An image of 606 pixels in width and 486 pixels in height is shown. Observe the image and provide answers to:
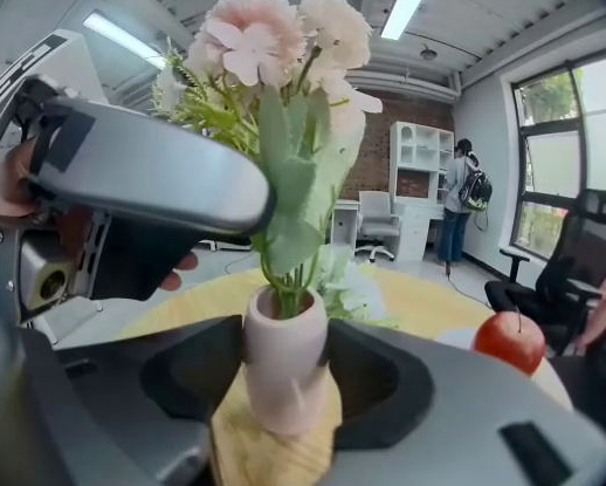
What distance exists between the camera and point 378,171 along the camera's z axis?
2470 mm

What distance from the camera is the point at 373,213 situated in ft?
7.67

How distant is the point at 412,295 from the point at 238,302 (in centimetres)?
32.6

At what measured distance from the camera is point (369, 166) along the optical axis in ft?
8.09

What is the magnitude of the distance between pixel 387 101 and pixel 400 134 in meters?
0.68

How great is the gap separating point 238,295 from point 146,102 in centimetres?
376.7

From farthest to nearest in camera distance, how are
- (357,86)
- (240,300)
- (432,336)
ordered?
(357,86), (240,300), (432,336)

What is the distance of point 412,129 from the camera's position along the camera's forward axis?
201.0 cm

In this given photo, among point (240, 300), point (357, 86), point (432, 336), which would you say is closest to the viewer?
point (432, 336)

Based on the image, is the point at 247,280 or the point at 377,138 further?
the point at 377,138

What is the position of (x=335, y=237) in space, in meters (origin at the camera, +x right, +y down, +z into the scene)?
(0.478, -0.085, 2.619)

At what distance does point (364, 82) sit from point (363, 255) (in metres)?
2.46

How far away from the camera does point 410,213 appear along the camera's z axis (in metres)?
2.02

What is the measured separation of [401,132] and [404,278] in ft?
8.65

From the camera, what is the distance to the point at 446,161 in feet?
7.05

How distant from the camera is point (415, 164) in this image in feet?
7.23

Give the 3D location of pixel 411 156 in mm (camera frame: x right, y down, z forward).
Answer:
(1548, -1201, 2157)

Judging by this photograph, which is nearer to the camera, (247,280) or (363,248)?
(247,280)

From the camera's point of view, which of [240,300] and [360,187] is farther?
[360,187]

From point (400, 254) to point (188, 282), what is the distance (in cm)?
253.1

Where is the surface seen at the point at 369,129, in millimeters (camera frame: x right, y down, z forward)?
(1016, -1684, 2304)

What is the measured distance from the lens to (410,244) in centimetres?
212.7

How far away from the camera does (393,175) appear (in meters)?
2.31
